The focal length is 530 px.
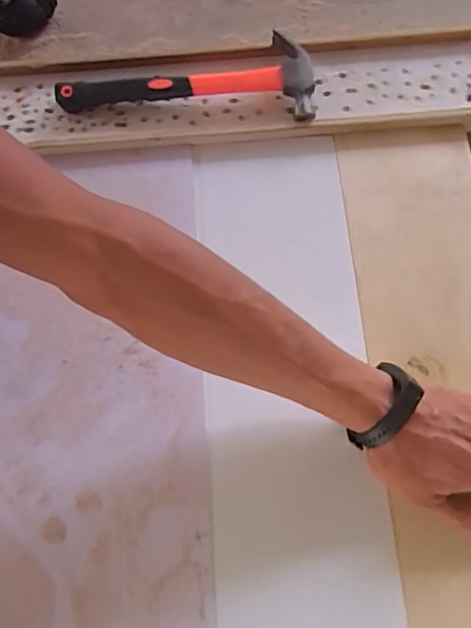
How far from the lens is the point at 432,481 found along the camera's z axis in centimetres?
40.8

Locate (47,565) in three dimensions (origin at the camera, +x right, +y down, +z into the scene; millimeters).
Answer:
(-151, 201, 430)

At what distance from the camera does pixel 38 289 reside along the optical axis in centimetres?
48.8

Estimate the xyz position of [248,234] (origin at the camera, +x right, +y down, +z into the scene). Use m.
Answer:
(0.012, -0.079, 0.516)

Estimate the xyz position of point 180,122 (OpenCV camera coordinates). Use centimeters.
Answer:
(-5.8, -20.1, 54.2)

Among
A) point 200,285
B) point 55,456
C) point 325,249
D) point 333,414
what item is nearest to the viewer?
point 200,285

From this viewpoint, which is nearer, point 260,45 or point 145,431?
point 145,431

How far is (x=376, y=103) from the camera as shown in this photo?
54.9 cm

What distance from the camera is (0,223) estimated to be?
27.5 centimetres

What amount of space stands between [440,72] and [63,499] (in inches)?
22.20

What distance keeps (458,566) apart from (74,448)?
0.322m

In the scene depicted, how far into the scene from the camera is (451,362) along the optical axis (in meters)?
0.467

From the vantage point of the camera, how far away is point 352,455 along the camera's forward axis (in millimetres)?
450

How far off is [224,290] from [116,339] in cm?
16.6

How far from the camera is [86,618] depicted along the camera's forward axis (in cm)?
41.9

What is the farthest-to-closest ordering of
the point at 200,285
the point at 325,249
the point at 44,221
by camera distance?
the point at 325,249 > the point at 200,285 > the point at 44,221

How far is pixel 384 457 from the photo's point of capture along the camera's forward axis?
16.41 inches

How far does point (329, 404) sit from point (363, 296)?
0.133 meters

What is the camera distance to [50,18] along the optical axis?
591mm

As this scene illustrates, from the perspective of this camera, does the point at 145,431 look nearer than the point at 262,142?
Yes

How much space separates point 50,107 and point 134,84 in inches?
3.70

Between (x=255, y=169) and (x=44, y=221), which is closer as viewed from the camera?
(x=44, y=221)

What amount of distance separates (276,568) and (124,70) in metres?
0.503
